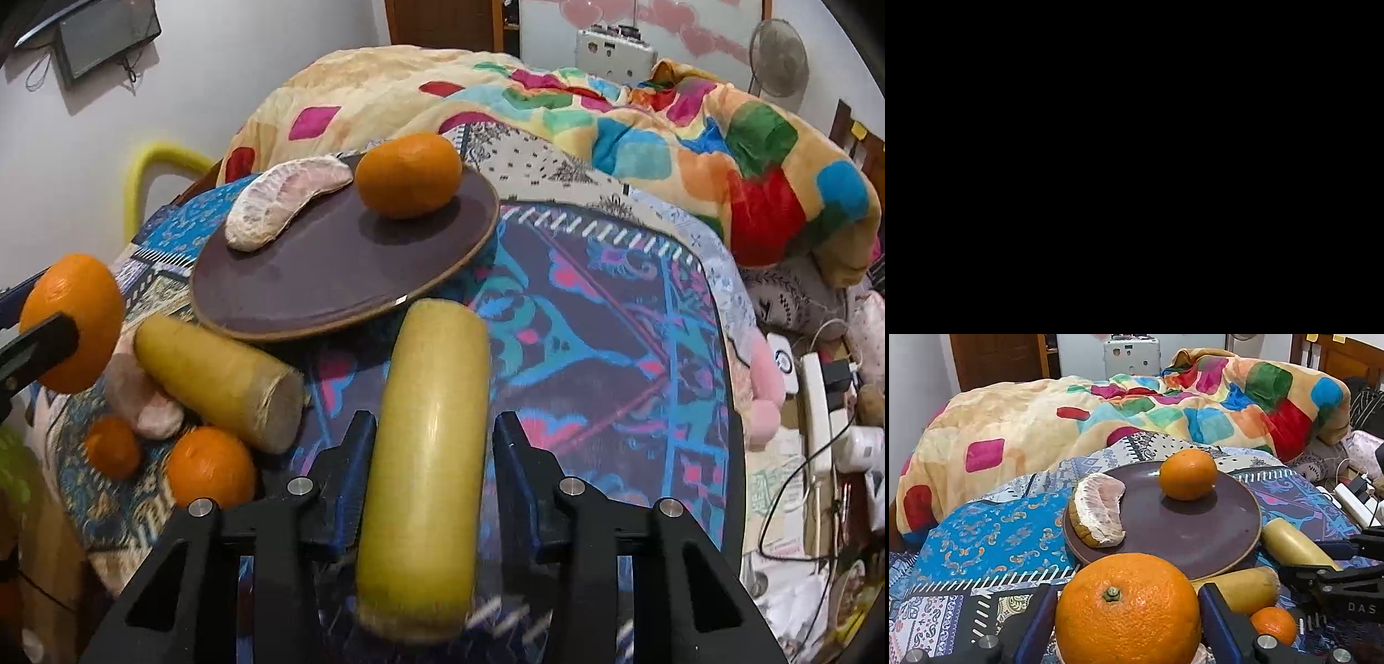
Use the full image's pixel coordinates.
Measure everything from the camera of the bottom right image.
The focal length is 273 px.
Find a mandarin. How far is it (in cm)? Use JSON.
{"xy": [1187, 474], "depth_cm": 26.5}
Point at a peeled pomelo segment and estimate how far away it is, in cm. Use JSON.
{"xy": [1097, 513], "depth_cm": 24.8}
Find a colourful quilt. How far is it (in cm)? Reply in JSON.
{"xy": [1172, 414], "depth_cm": 59.2}
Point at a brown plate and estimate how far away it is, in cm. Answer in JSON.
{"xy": [1199, 538], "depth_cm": 24.8}
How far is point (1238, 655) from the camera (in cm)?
7.0
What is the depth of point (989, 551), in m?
0.26
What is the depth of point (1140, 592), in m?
0.10
